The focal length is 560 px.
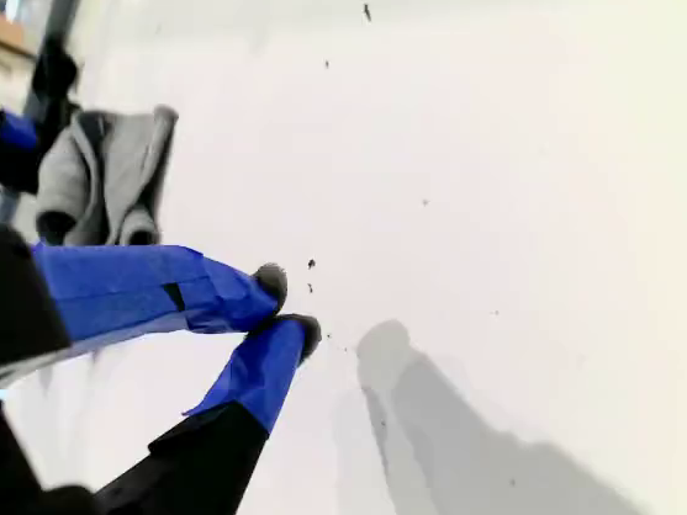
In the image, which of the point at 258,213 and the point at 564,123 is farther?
the point at 258,213

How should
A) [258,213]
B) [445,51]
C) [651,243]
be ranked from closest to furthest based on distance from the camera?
[651,243]
[445,51]
[258,213]

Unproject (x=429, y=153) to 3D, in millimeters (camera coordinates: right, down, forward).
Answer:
(24, -29, 155)

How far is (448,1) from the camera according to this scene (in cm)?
16.2

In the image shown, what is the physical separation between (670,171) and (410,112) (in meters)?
0.076

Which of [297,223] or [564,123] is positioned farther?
[297,223]

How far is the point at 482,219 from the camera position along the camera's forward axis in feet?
0.450

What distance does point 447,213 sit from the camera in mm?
146

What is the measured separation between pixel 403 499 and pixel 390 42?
13.3cm

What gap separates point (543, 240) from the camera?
0.406 ft

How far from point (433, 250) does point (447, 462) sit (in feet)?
0.173

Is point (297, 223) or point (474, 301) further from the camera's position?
point (297, 223)

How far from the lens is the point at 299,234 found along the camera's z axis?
0.194m

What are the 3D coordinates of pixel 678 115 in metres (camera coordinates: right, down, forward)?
(0.064, -0.027, 0.109)

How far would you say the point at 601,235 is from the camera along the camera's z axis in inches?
4.51

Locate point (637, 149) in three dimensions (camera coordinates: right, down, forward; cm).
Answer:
(5.9, -2.1, 11.3)

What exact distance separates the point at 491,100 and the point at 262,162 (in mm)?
107

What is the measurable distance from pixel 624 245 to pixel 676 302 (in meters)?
0.015

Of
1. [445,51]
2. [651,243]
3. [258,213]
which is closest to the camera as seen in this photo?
[651,243]

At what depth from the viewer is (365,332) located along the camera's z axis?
15.9cm

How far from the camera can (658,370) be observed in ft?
0.333

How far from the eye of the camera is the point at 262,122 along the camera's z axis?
23.0cm

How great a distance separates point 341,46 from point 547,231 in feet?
0.361
